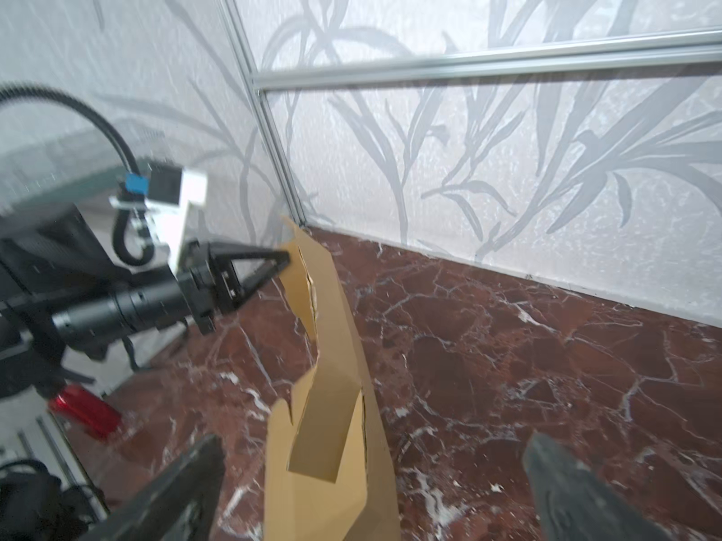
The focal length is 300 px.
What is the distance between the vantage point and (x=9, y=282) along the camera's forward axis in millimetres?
245

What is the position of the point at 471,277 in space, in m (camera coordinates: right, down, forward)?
(0.249, 0.015, 0.680)

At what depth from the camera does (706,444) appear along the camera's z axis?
0.382 metres

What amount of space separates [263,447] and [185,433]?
156 millimetres

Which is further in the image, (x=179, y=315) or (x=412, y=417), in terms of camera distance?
(x=412, y=417)

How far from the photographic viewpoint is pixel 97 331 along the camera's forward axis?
0.927 feet

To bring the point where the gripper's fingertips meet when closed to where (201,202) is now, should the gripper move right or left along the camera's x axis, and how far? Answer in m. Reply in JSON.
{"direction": "left", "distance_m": 0.148}

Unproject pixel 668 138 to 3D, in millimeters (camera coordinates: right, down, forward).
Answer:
(449, -180, 431)

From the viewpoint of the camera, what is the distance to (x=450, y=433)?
0.455 meters

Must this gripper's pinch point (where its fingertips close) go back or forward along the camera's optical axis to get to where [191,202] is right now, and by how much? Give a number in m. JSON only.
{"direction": "forward", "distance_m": 0.190}

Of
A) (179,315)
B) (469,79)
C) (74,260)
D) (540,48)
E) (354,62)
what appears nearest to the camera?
(74,260)

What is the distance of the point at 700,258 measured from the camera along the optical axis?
1.591 ft

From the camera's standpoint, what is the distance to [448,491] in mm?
403

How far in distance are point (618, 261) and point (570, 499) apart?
2.152 ft

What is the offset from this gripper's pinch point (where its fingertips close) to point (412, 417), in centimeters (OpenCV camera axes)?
(8.0, 16.8, 38.9)

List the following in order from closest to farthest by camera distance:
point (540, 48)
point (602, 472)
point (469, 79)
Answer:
point (602, 472) → point (540, 48) → point (469, 79)

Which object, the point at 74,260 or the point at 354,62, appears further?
the point at 354,62

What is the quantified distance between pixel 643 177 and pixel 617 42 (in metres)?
0.204

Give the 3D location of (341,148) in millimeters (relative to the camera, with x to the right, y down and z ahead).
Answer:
(-49, -293, 785)

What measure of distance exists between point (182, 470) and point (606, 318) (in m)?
0.675

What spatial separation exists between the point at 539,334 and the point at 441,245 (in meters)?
0.311

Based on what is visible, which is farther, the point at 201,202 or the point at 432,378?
the point at 432,378

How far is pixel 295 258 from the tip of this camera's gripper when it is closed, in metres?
0.281

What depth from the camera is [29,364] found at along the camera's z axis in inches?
10.30

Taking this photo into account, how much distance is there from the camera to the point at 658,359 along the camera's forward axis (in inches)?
18.52

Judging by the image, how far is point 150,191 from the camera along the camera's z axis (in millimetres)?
271

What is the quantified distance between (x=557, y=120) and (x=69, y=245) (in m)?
0.645
